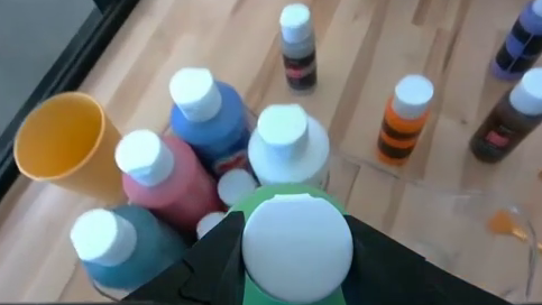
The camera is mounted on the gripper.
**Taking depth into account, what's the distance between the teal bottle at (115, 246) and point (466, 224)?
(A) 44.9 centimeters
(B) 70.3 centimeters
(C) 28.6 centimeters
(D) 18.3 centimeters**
(C)

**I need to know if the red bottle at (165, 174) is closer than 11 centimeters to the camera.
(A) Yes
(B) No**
(B)

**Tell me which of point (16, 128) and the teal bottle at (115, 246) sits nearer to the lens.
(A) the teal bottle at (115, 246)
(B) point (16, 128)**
(A)

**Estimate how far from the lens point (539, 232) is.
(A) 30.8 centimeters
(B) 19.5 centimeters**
(A)

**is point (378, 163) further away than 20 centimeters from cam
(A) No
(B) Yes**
(B)

